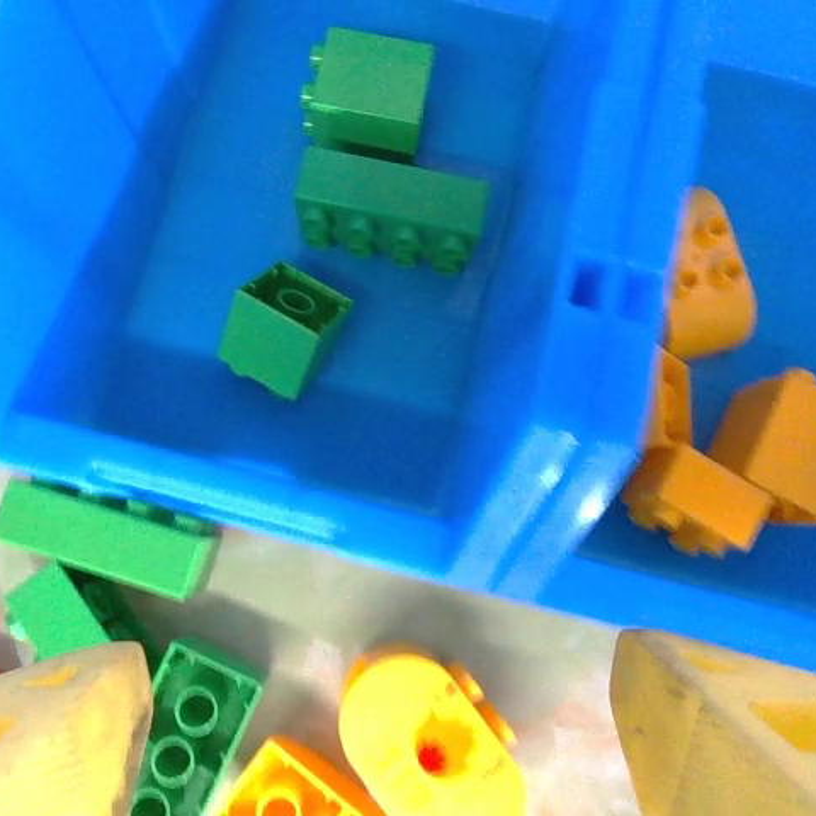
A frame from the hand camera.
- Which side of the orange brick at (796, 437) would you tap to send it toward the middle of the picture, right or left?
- right
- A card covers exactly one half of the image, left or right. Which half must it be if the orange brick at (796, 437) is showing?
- left
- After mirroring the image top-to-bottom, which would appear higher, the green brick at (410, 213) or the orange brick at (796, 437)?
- the orange brick
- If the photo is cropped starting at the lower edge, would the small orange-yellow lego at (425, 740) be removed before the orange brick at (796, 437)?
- yes
